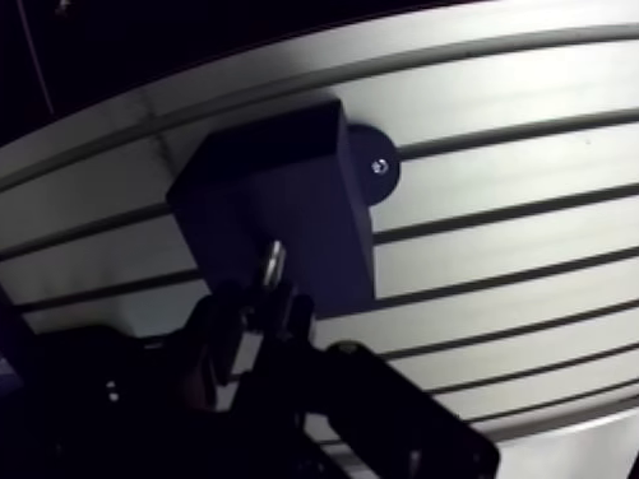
depth reading for the spot at x=162, y=136	10.2 inches.
depth to the spot at x=431, y=208	10.8 inches.
nearer to lens (the spot at x=235, y=85 / the spot at x=55, y=264)	The spot at x=235, y=85.
